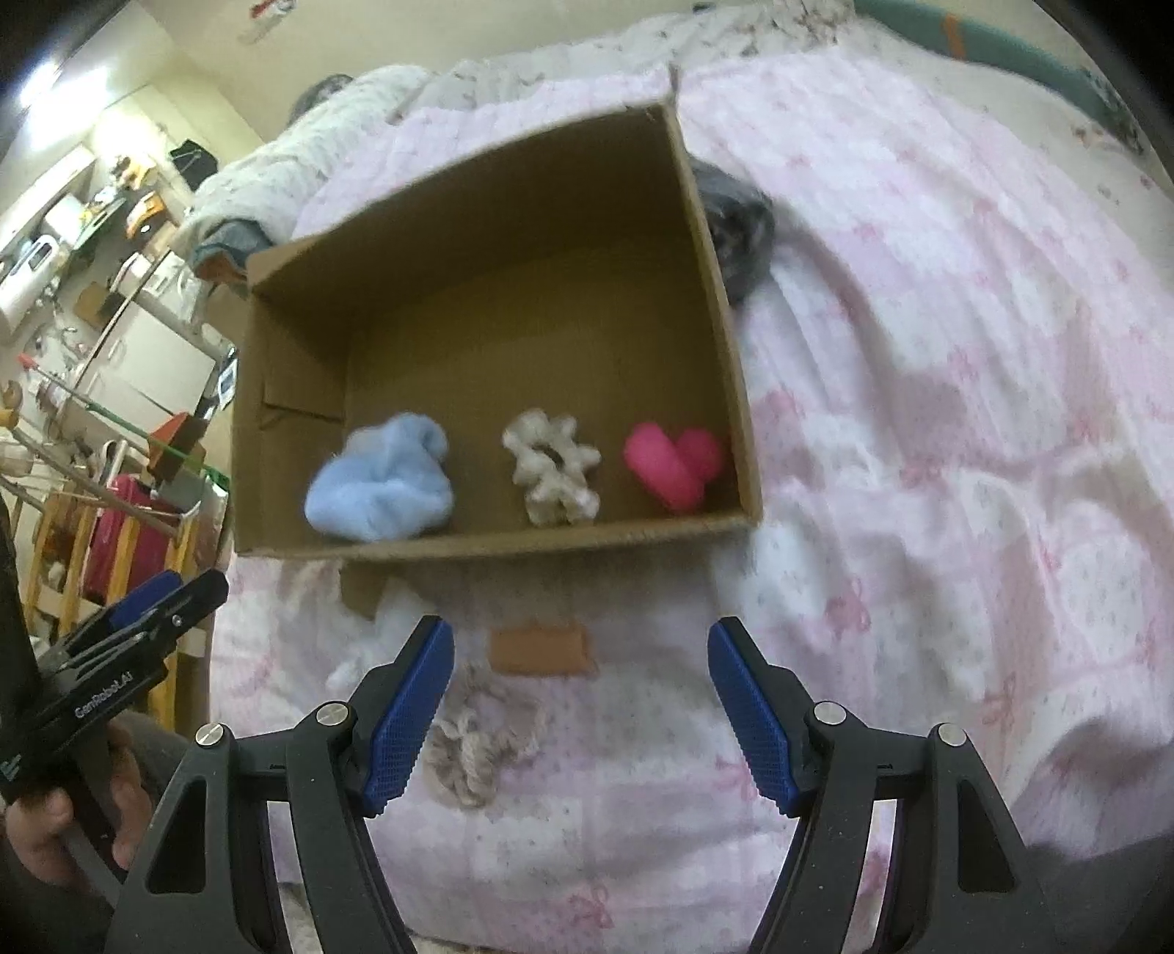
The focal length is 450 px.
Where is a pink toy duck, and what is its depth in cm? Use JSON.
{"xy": [676, 463], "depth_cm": 19.6}
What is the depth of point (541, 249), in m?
0.25
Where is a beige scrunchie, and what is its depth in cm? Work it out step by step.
Position in the image: (551, 467)
Edge pixels: (512, 479), (600, 454)
Apparent span = √((600 − 512)² + (479 − 454)²) = 91 px
Real span ≈ 4.8 cm
Distance from the camera = focal length × real span ÷ apparent span = 450 × 4.8 ÷ 91 = 23.7 cm
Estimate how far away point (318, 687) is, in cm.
25.4
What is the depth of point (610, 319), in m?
0.25
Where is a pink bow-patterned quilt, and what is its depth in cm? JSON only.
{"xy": [954, 456], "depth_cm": 17.5}
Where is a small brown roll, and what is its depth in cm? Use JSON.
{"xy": [541, 650], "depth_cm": 21.0}
